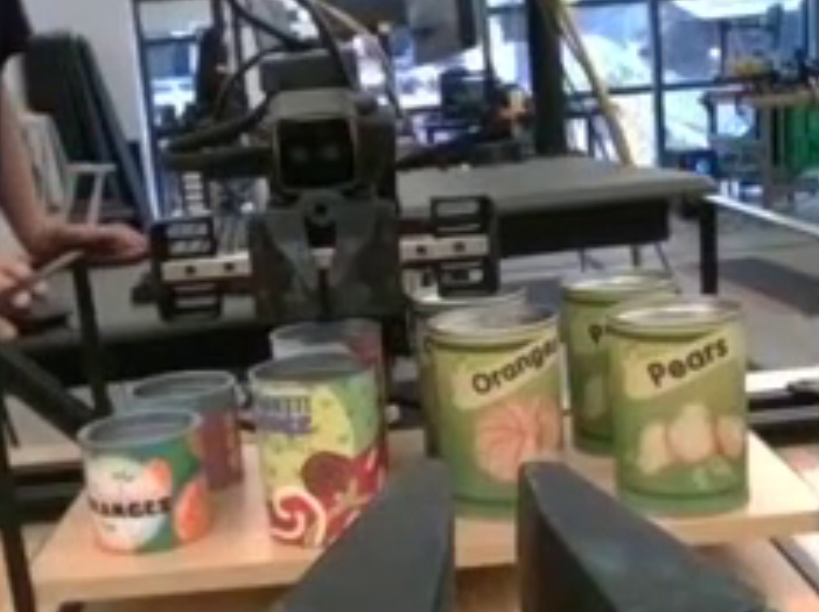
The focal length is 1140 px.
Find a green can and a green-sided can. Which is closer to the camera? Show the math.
Green can: pixel (680, 337), depth ≈ 54.7 cm
Green-sided can: pixel (432, 302), depth ≈ 60.5 cm
Compare the depths: 54.7 < 60.5
Closer: green can
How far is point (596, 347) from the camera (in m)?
0.647
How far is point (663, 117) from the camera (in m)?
5.723
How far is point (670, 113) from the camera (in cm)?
573.3
